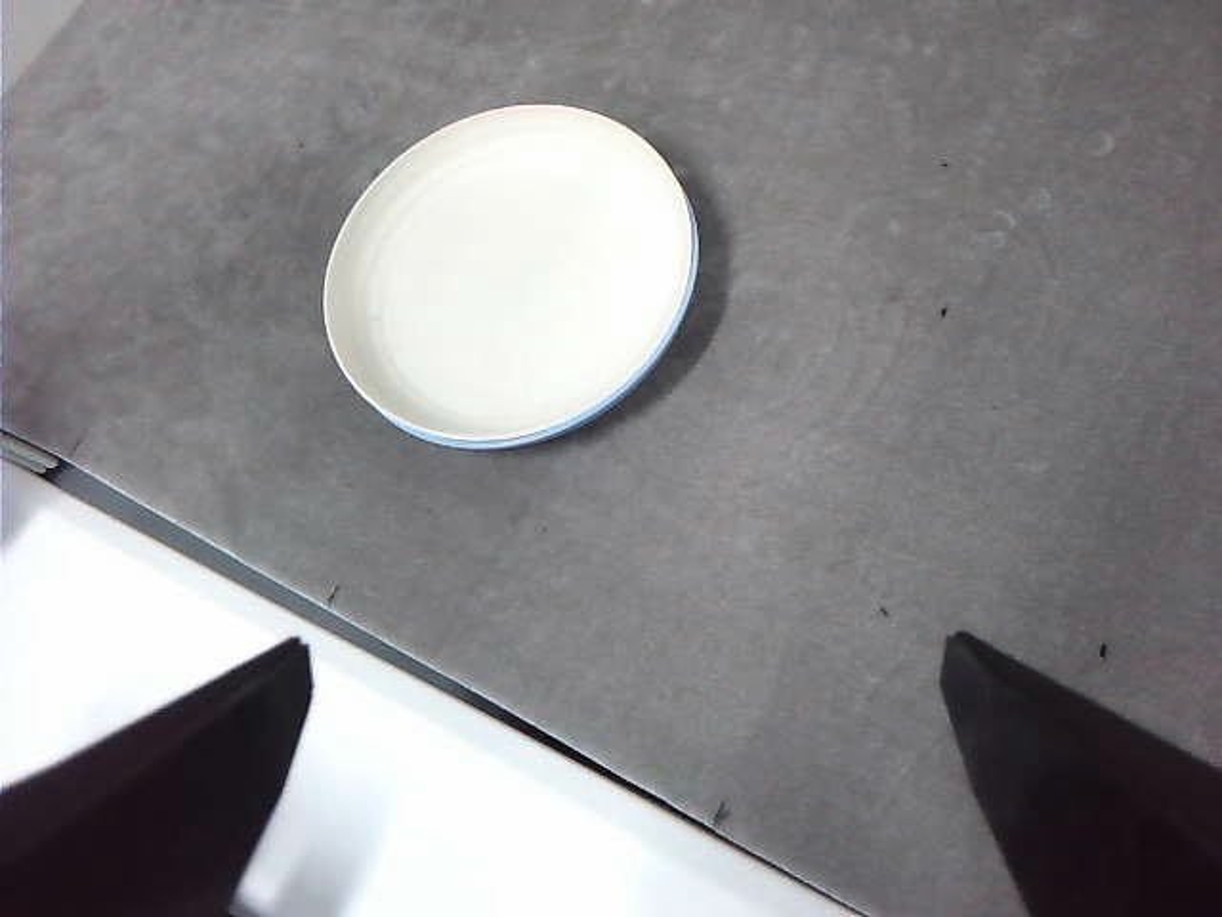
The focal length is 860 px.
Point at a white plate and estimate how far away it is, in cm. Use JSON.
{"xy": [510, 272], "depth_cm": 47.8}
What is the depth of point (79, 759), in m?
0.09
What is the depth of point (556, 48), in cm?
55.7
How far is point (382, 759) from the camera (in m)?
0.39
